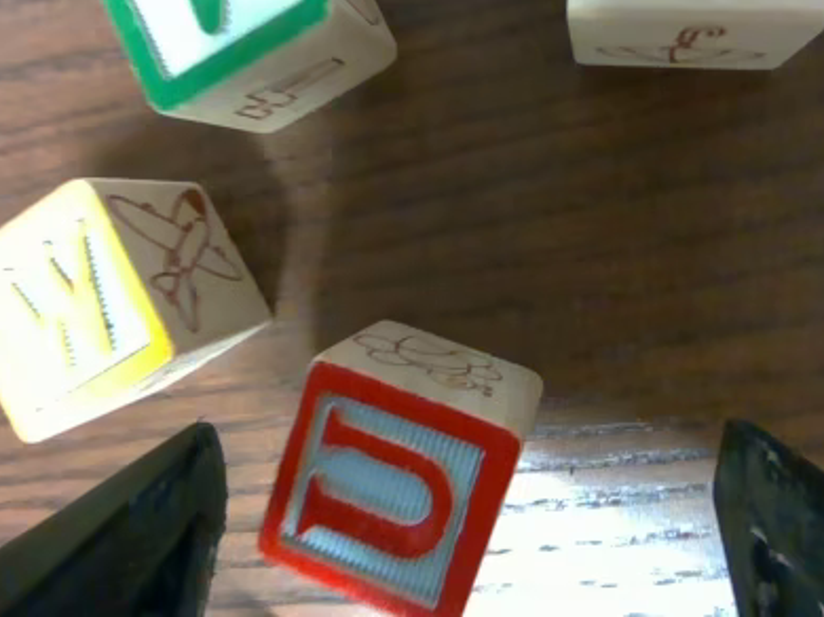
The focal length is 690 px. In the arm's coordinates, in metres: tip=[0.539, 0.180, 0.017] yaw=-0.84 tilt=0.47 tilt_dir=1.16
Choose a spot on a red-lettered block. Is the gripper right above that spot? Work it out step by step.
Red-lettered block: at (417, 408)
Spot straight below the gripper: (459, 485)
Offset right in the picture: about -0.004 m
Offset up in the picture: about 0.013 m
Picture right, in the arm's axes = (cos(yaw), sin(yaw)) = (cos(-0.84), sin(-0.84)) = (0.667, -0.745)
Picture up, in the arm's axes = (-sin(yaw), cos(yaw)) = (0.745, 0.667)
Move = offset right * picture right + offset up * picture up = -0.004 * (0.667, -0.745) + 0.013 * (0.745, 0.667) = (0.007, 0.012) m
New position = tip + move = (0.539, 0.180) + (0.007, 0.012) = (0.546, 0.192) m
Length of the move = sqrt(0.007^2 + 0.012^2) = 0.014 m
Lined up (within 0.02 m)? 0.014 < 0.02, so yes
